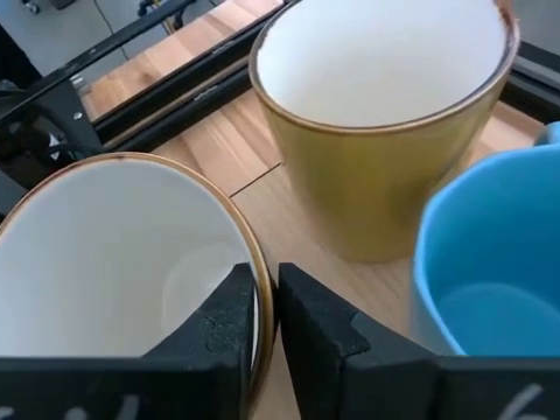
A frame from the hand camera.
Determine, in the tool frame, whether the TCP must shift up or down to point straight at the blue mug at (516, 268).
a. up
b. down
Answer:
b.
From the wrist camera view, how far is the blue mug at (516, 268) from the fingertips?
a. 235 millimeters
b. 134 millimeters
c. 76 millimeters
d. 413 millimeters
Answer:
b.
